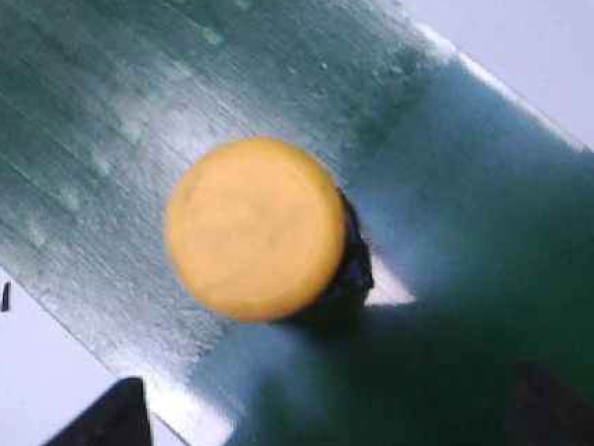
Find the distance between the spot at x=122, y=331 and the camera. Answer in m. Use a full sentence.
The estimated depth of the spot at x=122, y=331 from the camera is 0.212 metres.
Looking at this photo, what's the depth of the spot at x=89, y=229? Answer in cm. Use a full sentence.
In camera coordinates, the spot at x=89, y=229 has a depth of 21.6 centimetres.
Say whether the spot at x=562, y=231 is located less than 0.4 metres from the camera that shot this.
Yes
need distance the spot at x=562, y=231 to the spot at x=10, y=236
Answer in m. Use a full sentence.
The spot at x=562, y=231 and the spot at x=10, y=236 sit about 0.168 metres from each other.
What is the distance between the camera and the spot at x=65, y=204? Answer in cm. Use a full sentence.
The distance from the camera to the spot at x=65, y=204 is 21.8 centimetres.
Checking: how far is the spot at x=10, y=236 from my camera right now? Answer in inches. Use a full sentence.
Along the camera's viewing axis, the spot at x=10, y=236 is 8.6 inches out.
